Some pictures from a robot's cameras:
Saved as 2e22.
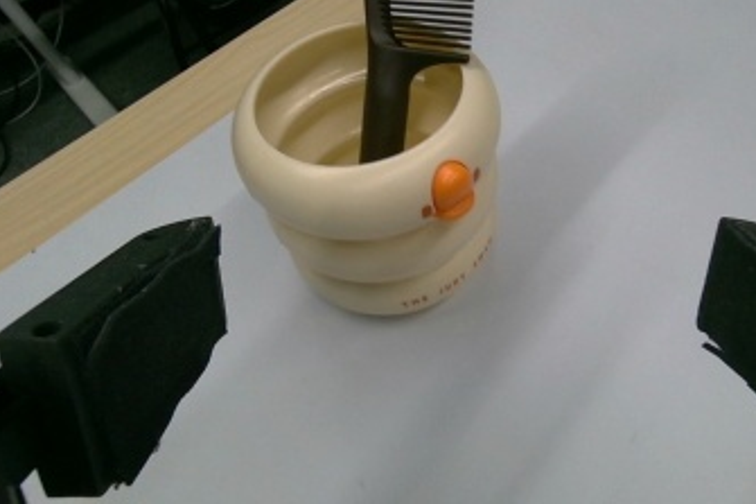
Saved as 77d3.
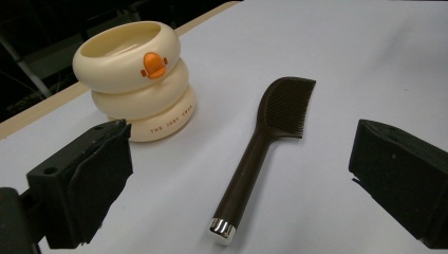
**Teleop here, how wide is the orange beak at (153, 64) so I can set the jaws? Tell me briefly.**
The estimated width of the orange beak at (153, 64) is 1.6 cm.

